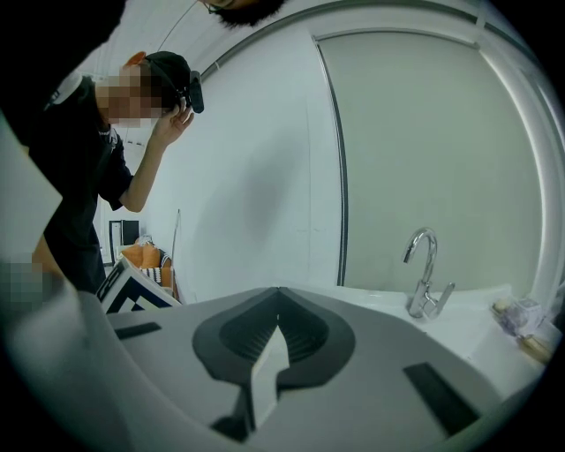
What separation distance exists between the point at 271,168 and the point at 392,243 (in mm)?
604

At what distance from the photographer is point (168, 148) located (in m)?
1.281

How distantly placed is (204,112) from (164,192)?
0.983 meters

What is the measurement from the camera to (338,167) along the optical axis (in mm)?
427

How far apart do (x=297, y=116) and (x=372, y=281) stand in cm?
78.7

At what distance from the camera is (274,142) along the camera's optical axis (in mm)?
524

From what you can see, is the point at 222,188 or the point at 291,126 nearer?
the point at 291,126

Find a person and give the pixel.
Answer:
(87, 160)

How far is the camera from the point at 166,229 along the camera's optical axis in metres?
1.181

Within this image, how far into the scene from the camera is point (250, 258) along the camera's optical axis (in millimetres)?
597

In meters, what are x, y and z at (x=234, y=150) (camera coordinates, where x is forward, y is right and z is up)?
(0.644, -0.248, 0.400)

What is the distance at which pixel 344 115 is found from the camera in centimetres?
49.5

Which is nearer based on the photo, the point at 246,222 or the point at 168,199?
the point at 246,222

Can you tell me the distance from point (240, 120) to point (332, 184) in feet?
2.112

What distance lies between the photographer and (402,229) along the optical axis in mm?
436

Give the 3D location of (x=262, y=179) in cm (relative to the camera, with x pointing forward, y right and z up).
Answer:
(55.6, -7.6, 19.4)

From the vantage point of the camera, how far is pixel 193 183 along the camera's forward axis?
2.798ft

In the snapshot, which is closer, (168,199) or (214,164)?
(214,164)
